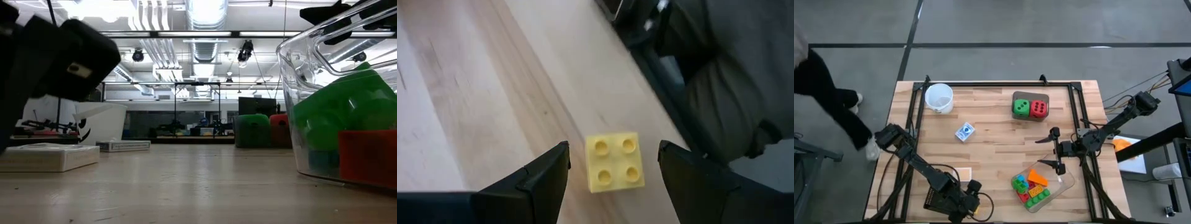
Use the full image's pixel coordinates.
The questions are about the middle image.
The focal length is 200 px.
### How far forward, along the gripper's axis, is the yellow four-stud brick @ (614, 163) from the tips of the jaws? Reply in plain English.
The axial distance from the jaws to the yellow four-stud brick @ (614, 163) is 0.5 cm.

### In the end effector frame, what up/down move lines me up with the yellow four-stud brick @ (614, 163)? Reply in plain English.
The up/down offset of the yellow four-stud brick @ (614, 163) from the tool axis, in the tool frame, is 1.2 cm down.

